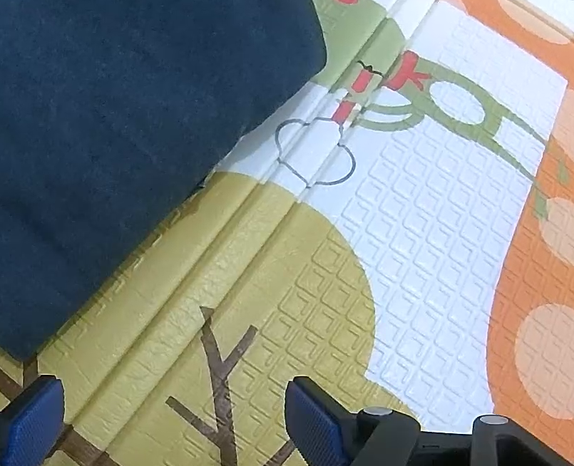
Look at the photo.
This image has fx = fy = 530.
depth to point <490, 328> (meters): 0.237
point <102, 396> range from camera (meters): 0.204
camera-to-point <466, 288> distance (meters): 0.242
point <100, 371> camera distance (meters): 0.208
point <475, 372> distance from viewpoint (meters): 0.229
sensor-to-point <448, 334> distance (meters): 0.234
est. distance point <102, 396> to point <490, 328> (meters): 0.177
